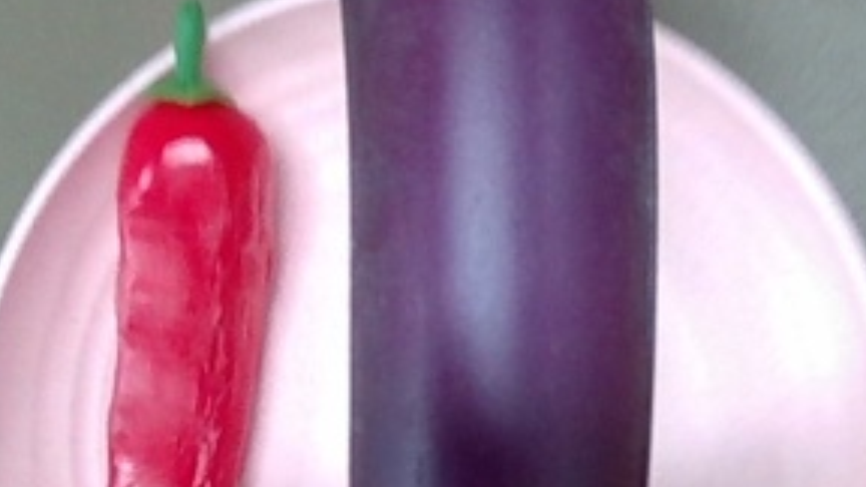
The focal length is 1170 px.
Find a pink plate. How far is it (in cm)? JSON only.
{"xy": [780, 467], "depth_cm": 24.3}
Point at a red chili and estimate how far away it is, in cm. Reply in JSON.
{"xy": [193, 187], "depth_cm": 24.0}
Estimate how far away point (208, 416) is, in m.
0.249
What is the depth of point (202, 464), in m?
0.249
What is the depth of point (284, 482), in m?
0.265
